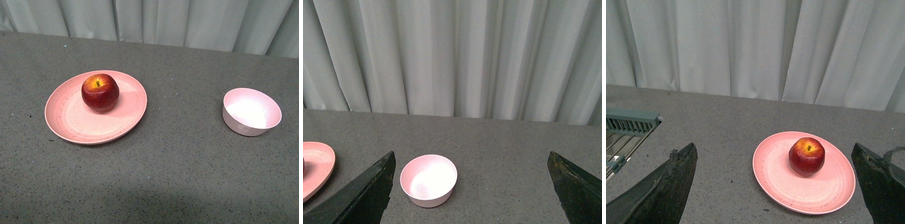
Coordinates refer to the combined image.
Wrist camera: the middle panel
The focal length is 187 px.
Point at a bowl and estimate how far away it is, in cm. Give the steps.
Position in the image: (427, 180)
Endpoints: (410, 199), (448, 159)
Size in pixels = √((448 − 410)² + (199 − 159)²) = 55 px
Actual size ≈ 12.6 cm
Distance from the camera = focal length × actual size / size in pixels = 187 × 12.6 / 55 = 42.8 cm
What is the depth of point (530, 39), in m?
0.552
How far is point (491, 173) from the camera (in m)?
0.469
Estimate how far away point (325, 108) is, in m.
0.730
